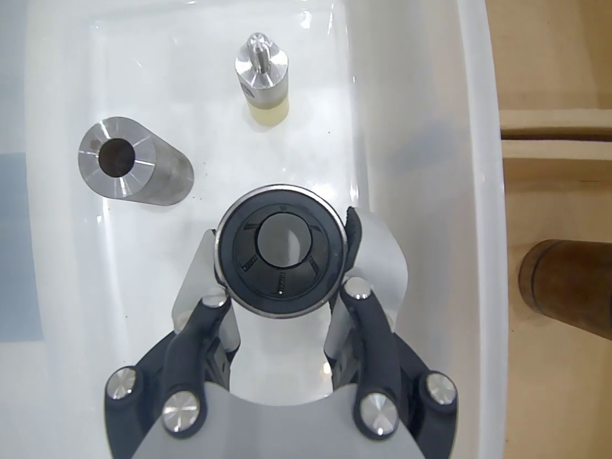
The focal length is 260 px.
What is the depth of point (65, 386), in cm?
17.3
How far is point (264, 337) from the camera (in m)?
0.175
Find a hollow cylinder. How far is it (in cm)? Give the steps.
Position in the image: (135, 169)
Opposite edges: (130, 201), (141, 124)
Apparent span = √((141 − 130)² + (201 − 124)²) = 78 px
True span ≈ 3.6 cm
Depth = focal length × true span ÷ apparent span = 260 × 3.6 ÷ 78 = 12.0 cm
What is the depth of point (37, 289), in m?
0.170
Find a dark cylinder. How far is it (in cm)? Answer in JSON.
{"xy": [579, 287], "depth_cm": 12.9}
